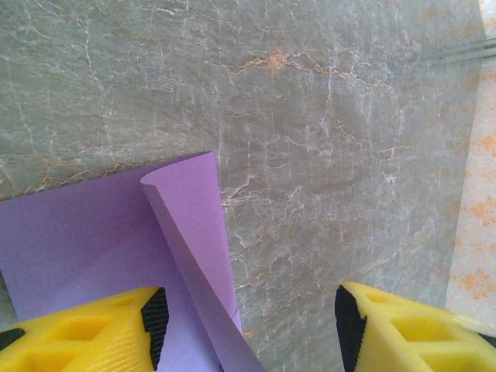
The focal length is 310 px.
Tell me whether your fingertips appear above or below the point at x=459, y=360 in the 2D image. Above.
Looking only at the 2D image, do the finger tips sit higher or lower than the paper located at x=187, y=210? Lower.
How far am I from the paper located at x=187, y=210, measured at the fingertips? Roughly 6.4 cm.
